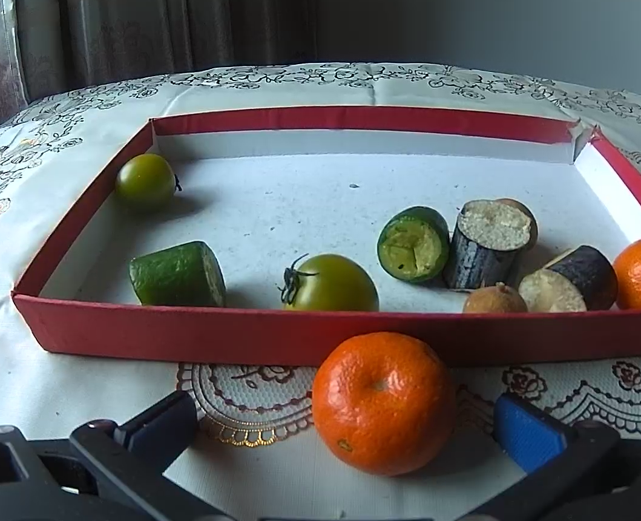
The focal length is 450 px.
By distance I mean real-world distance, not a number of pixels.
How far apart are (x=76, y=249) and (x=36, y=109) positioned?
46.1 cm

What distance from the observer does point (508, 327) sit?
0.462 ft

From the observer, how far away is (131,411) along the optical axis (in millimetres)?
151

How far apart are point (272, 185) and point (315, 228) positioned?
0.171 feet

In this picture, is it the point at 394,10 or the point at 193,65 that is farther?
the point at 394,10

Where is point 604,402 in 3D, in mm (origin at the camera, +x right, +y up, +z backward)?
(111, -54, -144)

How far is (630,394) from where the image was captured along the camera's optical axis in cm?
14.5

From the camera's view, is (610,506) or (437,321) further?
(437,321)

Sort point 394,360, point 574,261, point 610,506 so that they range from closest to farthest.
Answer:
point 610,506
point 394,360
point 574,261

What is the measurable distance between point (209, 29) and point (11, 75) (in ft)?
1.40

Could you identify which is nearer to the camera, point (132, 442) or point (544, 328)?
point (132, 442)

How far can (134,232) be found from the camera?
0.782ft

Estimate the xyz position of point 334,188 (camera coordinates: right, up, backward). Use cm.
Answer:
(0.8, 4.3, -26.5)

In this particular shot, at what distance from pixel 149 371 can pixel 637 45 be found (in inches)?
43.84

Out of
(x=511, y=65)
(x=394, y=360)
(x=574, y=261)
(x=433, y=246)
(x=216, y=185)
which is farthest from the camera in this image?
(x=511, y=65)

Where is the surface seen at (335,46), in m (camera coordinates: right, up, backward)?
(0.035, 0.599, -1.165)

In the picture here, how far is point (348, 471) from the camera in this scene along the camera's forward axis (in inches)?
5.22

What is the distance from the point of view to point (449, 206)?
0.25 meters

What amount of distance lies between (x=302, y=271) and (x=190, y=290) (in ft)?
0.14

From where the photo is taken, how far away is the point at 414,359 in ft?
0.41

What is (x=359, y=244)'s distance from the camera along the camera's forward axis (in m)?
0.22

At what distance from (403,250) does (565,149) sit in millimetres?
191

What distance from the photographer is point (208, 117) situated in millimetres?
294
